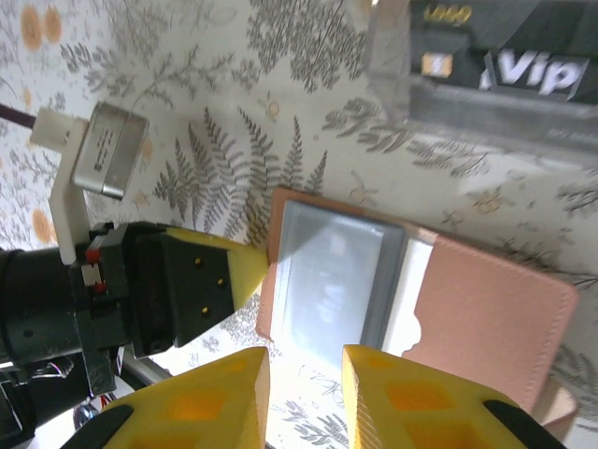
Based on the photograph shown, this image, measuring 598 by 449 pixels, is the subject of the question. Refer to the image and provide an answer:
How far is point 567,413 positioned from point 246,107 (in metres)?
0.222

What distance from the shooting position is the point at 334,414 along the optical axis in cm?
23.7

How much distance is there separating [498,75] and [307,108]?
0.334 feet

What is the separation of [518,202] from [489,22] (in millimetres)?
78

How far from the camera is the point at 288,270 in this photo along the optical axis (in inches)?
8.61

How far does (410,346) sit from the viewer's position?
186 millimetres

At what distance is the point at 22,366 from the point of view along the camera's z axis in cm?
18.2

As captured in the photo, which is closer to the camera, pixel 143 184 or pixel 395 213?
pixel 395 213

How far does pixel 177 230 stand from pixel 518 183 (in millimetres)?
182

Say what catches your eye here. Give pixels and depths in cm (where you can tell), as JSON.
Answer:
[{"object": "dark credit card", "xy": [523, 70], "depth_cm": 12.6}, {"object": "clear tray", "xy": [388, 56]}]

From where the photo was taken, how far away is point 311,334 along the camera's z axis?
0.216 meters

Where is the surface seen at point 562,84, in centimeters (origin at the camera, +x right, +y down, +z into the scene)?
(8.9, -4.7, 12.3)

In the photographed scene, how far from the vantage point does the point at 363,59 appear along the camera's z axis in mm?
184

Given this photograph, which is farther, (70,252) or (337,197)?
(337,197)

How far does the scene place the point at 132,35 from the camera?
0.893 feet

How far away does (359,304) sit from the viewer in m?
0.196

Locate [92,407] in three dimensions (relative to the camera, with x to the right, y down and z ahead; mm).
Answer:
(-236, 207, 407)
